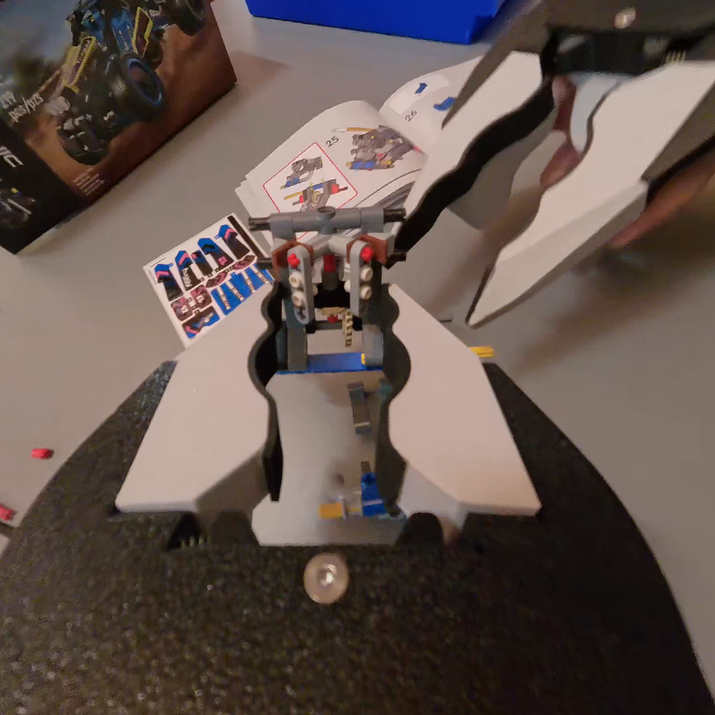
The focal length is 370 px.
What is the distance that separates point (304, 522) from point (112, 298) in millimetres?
203

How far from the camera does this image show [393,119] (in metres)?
0.284

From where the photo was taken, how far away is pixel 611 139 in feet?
0.393

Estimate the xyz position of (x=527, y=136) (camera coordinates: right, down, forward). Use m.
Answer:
(0.074, -0.099, 0.161)

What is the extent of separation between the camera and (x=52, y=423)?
0.214 metres

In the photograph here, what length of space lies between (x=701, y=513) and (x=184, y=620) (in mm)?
212

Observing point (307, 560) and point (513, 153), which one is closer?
point (307, 560)

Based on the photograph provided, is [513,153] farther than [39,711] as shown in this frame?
Yes

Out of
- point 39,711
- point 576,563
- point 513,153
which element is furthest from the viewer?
point 513,153

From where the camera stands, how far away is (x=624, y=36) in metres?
0.126

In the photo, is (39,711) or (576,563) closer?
(39,711)

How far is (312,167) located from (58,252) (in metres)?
0.214

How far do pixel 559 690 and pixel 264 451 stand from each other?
52mm

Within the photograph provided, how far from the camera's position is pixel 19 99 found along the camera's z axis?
0.212 metres

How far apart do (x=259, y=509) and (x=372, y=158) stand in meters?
0.232

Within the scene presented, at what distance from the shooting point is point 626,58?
0.435 ft

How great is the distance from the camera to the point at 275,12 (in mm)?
369

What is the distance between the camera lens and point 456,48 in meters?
0.324

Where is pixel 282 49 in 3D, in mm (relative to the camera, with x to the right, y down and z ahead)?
(-81, -326, 352)

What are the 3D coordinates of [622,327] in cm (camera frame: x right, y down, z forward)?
(14.1, -1.8, 21.0)

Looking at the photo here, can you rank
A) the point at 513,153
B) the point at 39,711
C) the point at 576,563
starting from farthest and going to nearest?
the point at 513,153 > the point at 576,563 > the point at 39,711

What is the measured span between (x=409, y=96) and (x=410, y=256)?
0.152m

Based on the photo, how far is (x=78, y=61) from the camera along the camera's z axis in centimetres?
22.5
